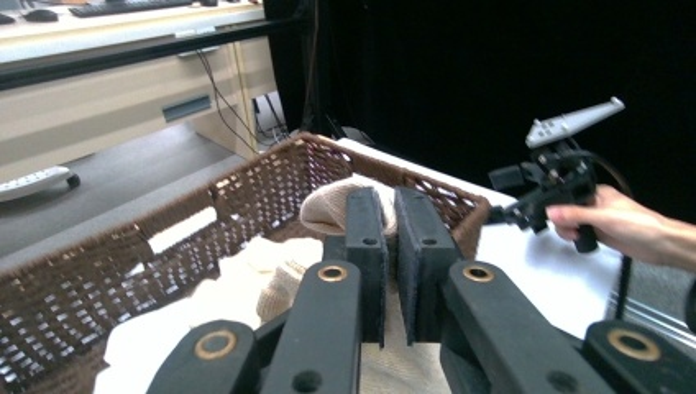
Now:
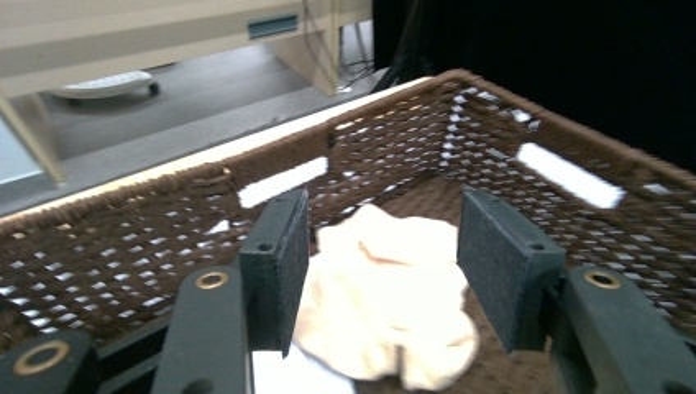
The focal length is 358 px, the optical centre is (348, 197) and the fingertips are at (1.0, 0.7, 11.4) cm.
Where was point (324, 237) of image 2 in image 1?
[224, 266]
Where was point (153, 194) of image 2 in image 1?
[82, 250]
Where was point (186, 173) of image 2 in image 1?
[105, 232]
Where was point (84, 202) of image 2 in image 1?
[29, 261]
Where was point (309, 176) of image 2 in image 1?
[203, 223]
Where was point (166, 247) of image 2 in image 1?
[96, 289]
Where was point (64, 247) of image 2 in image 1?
[16, 297]
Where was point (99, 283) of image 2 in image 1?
[43, 324]
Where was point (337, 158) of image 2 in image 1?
[222, 207]
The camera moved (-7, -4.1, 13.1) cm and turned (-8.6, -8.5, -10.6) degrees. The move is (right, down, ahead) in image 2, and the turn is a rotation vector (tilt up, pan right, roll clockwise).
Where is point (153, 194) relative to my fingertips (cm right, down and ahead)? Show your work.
Same point in image 1: (82, 250)
Lens distortion: small
With the camera's turn undone = (82, 250) rotated by (8.6, 8.5, 10.6) degrees = (157, 153)
Shift in y = 153 - 194 = -41 px
Pixels from centre = 153 - 197 = -44 px
Depth = (focal length * move down - pixels from centre * move ahead) / shift = (358 * (-4.1) - (-44) * 13.1) / (-41) = (-1467.8 - (-576.4)) / (-41) = -891.4 / (-41) = 21.7 cm
Right of the camera = (x - centre x) * depth / focal length = (153 - 348) * 21.7 / 358 = -11.8 cm
Down from the camera = (y - centre y) * depth / focal length = (194 - 197) * 21.7 / 358 = -0.2 cm
From the fingertips = (right, down, depth) - fingertips = (-11.8, -0.2, 21.7) - (1.0, 0.7, 11.4) = (-12.8, -0.9, 10.3) cm
Is that point where the fingertips would close? no
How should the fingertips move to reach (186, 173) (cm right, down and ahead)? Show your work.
Same point in image 1: (105, 232)
Lens distortion: small
With the camera's turn undone = (105, 232) rotated by (8.6, 8.5, 10.6) degrees = (177, 141)
Shift in y = 141 - 173 = -32 px
Pixels from centre = 141 - 197 = -56 px
Depth = (focal length * move down - pixels from centre * move ahead) / shift = (358 * (-4.1) - (-56) * 13.1) / (-32) = (-1467.8 - (-733.6)) / (-32) = -734.2 / (-32) = 22.9 cm
Right of the camera = (x - centre x) * depth / focal length = (186 - 348) * 22.9 / 358 = -10.4 cm
Down from the camera = (y - centre y) * depth / focal length = (173 - 197) * 22.9 / 358 = -1.5 cm
From the fingertips = (right, down, depth) - fingertips = (-10.4, -1.5, 22.9) - (1.0, 0.7, 11.4) = (-11.4, -2.2, 11.5) cm
Is that point where the fingertips would close? no
